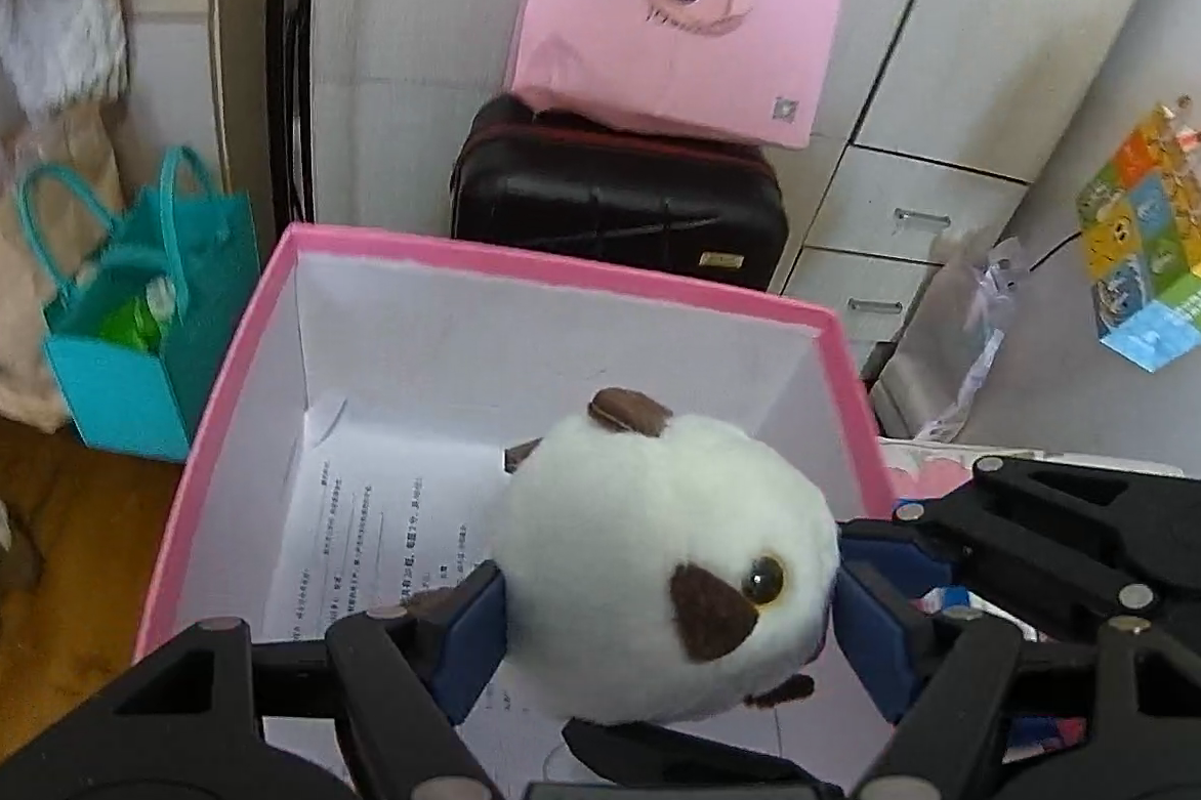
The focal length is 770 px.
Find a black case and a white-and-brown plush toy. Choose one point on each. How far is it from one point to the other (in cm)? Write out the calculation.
Black case: pixel (562, 183), depth: about 73.2 cm
White-and-brown plush toy: pixel (664, 558), depth: about 11.7 cm
Gap in the image plane: about 25.9 cm
Depth gap = 73.2 - 11.7 = 61.5 cm
Straight-line distance = sqrt(gap in the image plane^2 + depth gap^2) = sqrt(25.9^2 + 61.5^2) = 66.7 cm
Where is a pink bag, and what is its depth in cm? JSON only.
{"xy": [681, 7], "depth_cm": 69.1}
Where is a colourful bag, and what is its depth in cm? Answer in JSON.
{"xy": [129, 401], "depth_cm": 67.7}
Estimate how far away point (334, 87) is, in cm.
79.8
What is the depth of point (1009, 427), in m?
1.121
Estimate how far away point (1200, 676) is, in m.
0.069
